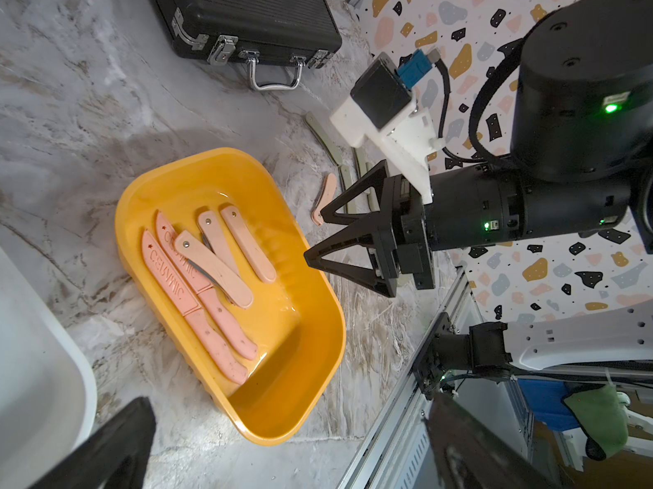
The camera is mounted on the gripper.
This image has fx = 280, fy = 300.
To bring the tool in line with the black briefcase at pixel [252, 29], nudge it left.
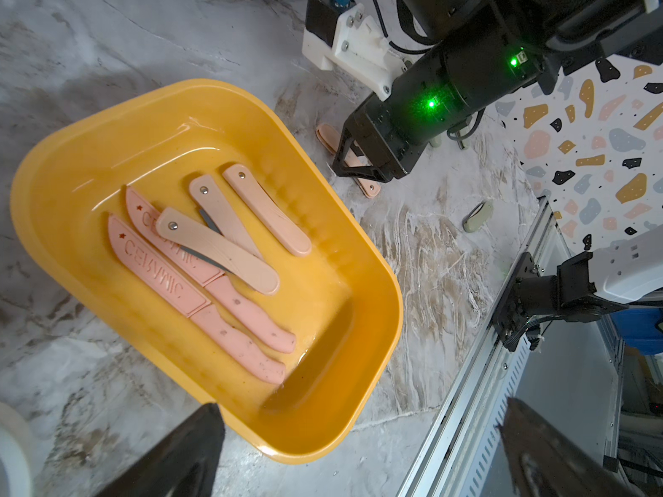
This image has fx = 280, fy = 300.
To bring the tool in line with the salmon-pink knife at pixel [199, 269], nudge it left.
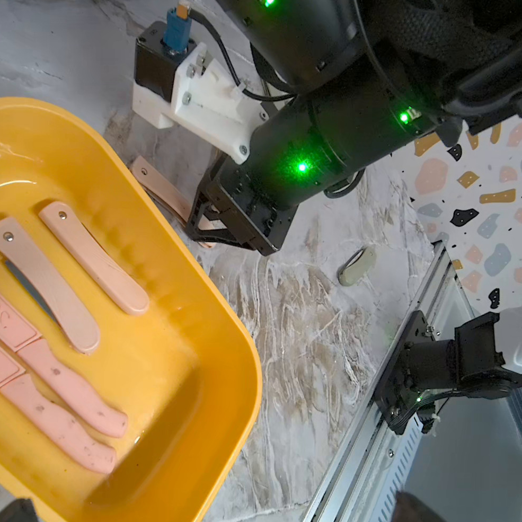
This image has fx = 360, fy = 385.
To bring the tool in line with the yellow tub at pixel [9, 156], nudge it left.
